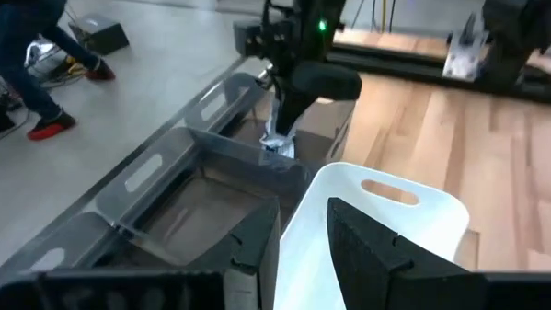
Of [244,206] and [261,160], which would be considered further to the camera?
[244,206]

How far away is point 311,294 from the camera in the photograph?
0.958 ft

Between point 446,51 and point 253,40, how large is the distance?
1.511 feet

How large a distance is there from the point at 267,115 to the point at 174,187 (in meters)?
0.189

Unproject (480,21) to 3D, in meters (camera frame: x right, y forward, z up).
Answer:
(0.314, 0.451, 0.204)

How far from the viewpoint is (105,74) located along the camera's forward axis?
2429mm

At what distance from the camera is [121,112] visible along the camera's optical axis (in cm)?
211.3

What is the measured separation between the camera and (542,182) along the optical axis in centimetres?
36.1

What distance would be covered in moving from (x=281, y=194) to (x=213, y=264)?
0.309m

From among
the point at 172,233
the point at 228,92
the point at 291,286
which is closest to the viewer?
the point at 291,286

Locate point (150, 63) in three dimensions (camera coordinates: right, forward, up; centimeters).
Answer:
(-108.7, 258.2, 79.0)

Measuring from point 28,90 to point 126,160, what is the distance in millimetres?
754

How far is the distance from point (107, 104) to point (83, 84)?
1.523 feet

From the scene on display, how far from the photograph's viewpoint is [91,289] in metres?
0.035

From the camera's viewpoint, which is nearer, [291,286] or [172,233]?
[291,286]

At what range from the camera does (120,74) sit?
8.185ft

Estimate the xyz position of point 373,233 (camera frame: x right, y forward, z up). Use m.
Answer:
(0.025, 0.076, -0.020)

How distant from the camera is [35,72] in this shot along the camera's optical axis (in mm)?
2449

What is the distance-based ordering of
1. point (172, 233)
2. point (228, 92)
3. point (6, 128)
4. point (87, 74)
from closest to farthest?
point (172, 233)
point (228, 92)
point (6, 128)
point (87, 74)

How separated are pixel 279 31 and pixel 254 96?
0.189 meters

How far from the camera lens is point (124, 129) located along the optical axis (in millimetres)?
1971

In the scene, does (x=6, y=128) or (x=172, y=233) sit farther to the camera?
(x=6, y=128)

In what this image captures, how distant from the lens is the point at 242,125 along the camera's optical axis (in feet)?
1.603
